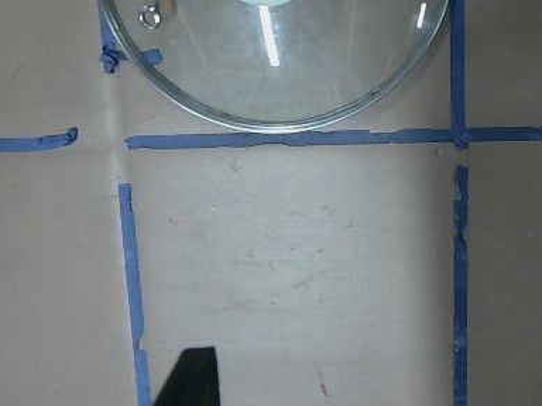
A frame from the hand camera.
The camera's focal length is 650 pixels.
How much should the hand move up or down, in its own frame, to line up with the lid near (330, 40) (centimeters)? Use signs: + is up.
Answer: 8.6
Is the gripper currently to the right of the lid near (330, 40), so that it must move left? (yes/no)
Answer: Yes
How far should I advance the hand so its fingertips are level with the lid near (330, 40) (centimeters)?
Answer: 29.4
